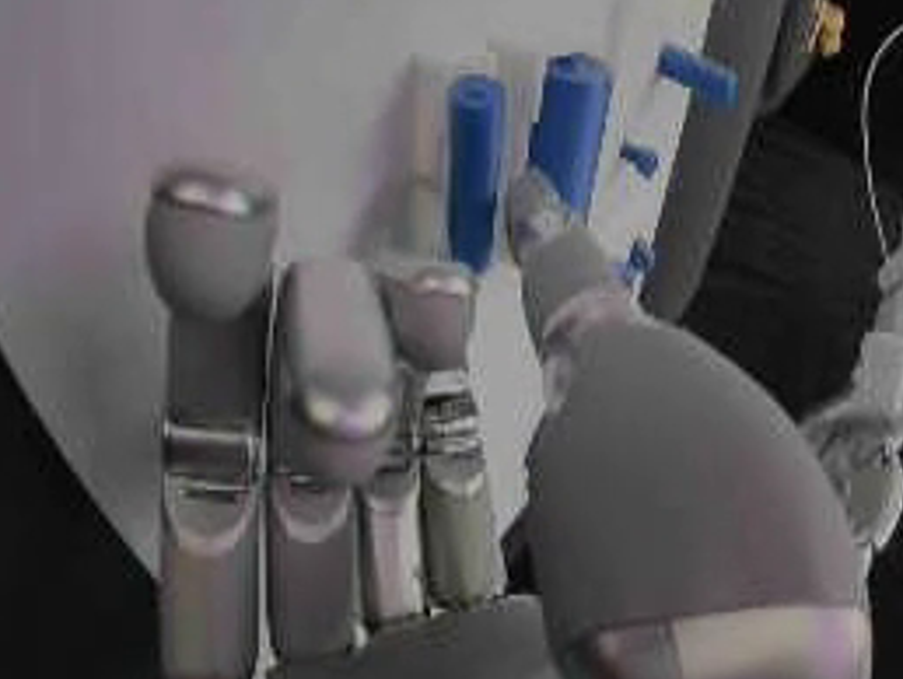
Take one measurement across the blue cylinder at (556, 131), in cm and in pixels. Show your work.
True span ≈ 2.4 cm
Edges: (532, 126), (601, 140)
Span in the image = √((601 − 532)² + (140 − 126)²) = 70 px
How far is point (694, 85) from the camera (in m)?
0.223
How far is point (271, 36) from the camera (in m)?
0.087
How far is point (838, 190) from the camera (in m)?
1.997
